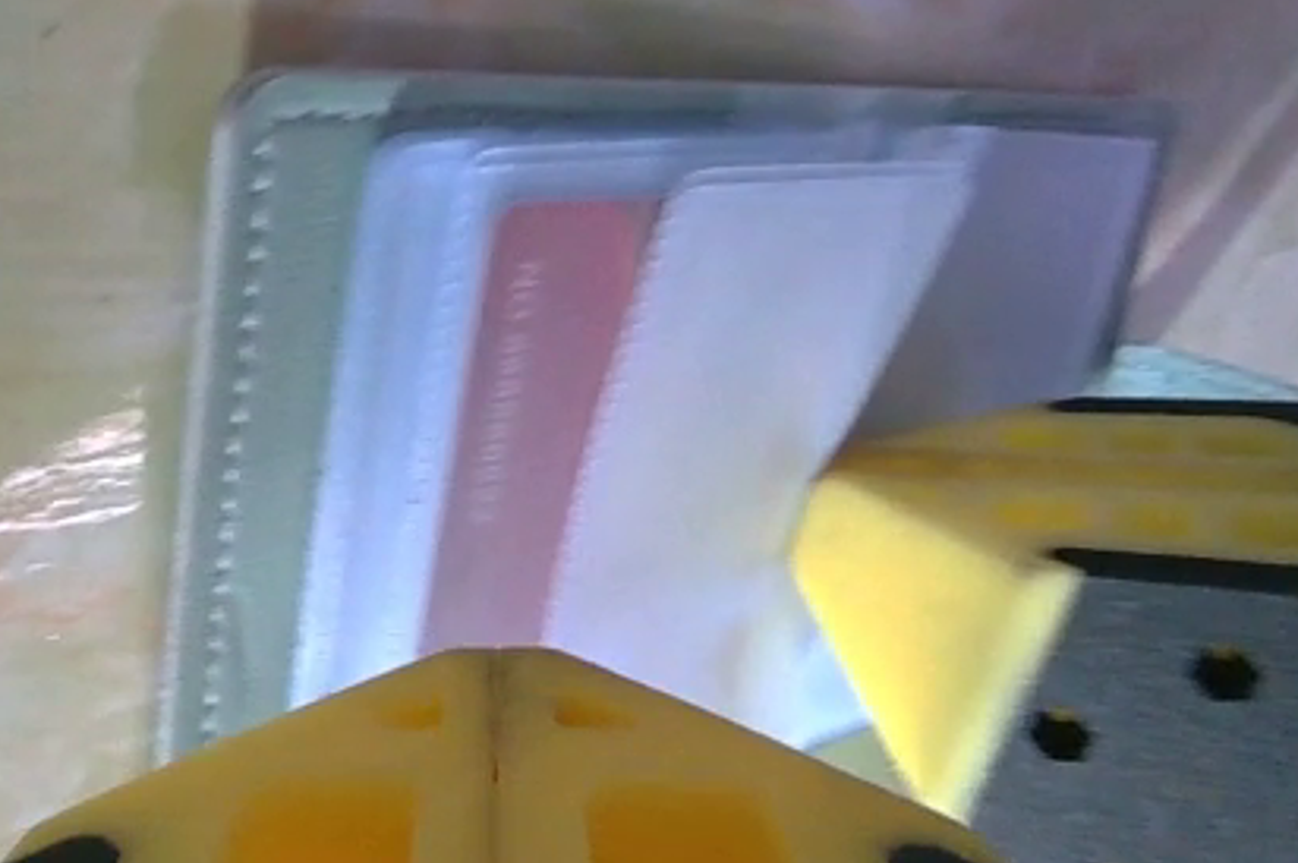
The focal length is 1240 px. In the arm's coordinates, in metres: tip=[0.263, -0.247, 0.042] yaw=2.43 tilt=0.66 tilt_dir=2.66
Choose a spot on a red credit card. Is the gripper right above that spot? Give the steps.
Red credit card: pixel (530, 414)
Spot straight below the gripper: (327, 487)
Error right in the picture ≈ 0.021 m
Error up in the picture ≈ 0.001 m
Picture right, in the arm's axes = (cos(yaw), sin(yaw)) = (cos(2.43), sin(2.43)) = (-0.757, 0.653)
Picture up, in the arm's axes = (-sin(yaw), cos(yaw)) = (-0.653, -0.757)
Move = error right * picture right + error up * picture up = 0.021 * (-0.757, 0.653) + 0.001 * (-0.653, -0.757) = (-0.017, 0.013) m
Target = tip + move = (0.263, -0.247) + (-0.017, 0.013) = (0.246, -0.234) m
Length of the move = sqrt((-0.017)^2 + 0.013^2) = 0.021 m
Lined up (within 0.02 m)? 0.021 >= 0.02, so no
